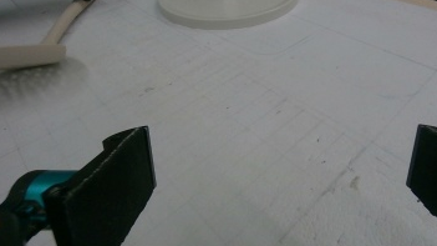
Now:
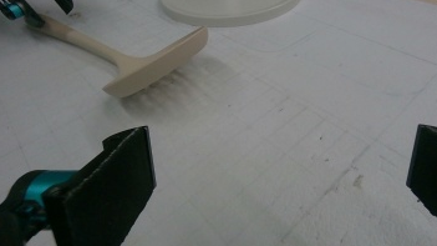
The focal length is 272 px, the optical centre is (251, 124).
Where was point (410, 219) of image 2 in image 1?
[405, 219]
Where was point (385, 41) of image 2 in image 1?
[381, 45]
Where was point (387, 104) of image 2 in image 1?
[383, 106]
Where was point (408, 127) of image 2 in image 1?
[403, 130]
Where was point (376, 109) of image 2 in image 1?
[372, 111]
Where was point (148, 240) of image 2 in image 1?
[148, 241]
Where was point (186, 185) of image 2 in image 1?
[185, 186]
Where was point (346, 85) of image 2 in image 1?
[343, 88]
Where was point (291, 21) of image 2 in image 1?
[289, 24]
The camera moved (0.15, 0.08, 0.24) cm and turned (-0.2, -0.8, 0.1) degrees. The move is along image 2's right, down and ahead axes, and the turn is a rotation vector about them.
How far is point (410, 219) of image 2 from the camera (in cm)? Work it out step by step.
Match in image 1: (405, 219)
Lens distortion: small
Corrected for the turn = (405, 219) rotated by (0.2, 0.8, -0.1) degrees = (410, 218)
Parallax in y = 218 − 219 = -1 px, too small to triangulate
Estimated depth ≈ 15.6 cm
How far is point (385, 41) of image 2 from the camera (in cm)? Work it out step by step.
Match in image 1: (381, 45)
Lens distortion: small
Corrected for the turn = (381, 45) rotated by (0.2, 0.8, -0.1) degrees = (386, 43)
Parallax in y = 43 − 41 = 2 px, too small to triangulate
Estimated depth ≈ 28.8 cm
